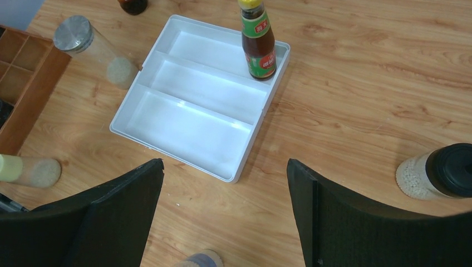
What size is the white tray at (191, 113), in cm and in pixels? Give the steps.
Real span ≈ 27.5 cm
Opposite edges: (172, 157), (228, 29)
Span in the image = √((228 − 172)² + (157 − 29)²) = 140 px
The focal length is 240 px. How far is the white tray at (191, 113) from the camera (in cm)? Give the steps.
Depth = focal length × real span ÷ span in the image = 240 × 27.5 ÷ 140 = 47.1 cm
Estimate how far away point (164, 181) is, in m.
0.45
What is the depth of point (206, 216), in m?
0.42
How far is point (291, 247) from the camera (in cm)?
37.8
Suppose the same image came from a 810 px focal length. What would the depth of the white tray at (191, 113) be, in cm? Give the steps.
Depth = focal length × real span ÷ span in the image = 810 × 27.5 ÷ 140 = 159.1 cm
